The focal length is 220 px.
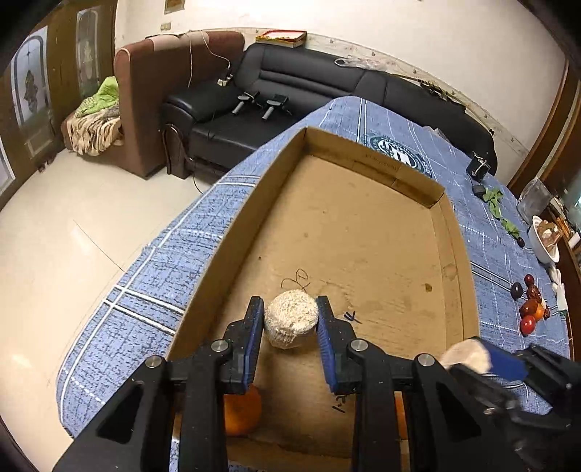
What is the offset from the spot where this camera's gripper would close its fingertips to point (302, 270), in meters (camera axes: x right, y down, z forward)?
(0.010, -0.016, 0.035)

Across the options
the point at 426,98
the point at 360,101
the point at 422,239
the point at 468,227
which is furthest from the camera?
the point at 426,98

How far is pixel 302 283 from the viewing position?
0.159 metres

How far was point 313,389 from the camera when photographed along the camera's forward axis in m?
0.117

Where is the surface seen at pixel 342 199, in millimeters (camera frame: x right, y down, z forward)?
(55, -47, 224)

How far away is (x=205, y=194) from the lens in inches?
7.88

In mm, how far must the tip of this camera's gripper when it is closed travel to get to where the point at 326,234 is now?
81

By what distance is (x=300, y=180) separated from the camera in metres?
0.228

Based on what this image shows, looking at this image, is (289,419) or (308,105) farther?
(308,105)

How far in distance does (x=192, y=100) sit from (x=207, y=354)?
4.286 ft

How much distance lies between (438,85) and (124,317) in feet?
5.668

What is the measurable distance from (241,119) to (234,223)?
1.147 m

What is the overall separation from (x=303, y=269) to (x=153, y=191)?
4.565ft

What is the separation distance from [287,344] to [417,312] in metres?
0.124

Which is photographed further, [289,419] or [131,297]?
[131,297]

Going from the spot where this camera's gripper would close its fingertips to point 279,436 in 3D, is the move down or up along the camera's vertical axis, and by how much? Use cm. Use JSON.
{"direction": "down", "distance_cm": 7.9}

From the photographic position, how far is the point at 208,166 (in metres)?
1.103

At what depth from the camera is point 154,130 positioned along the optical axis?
104.5 cm

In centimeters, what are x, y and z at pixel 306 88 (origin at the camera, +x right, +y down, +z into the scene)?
(10.1, -93.4, 109.9)

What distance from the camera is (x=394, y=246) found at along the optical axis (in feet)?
0.658

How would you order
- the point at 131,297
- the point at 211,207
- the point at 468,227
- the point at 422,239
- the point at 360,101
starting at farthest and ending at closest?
1. the point at 360,101
2. the point at 468,227
3. the point at 422,239
4. the point at 211,207
5. the point at 131,297

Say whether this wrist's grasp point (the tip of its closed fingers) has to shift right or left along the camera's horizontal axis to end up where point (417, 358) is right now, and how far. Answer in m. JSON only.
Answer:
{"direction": "right", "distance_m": 0.046}

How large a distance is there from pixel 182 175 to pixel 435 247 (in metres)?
1.413

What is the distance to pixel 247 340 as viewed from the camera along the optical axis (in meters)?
0.080

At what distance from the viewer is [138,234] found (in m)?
1.001

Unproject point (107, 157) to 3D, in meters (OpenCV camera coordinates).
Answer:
(-1.389, -0.669, 1.185)

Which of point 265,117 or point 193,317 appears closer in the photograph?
point 193,317
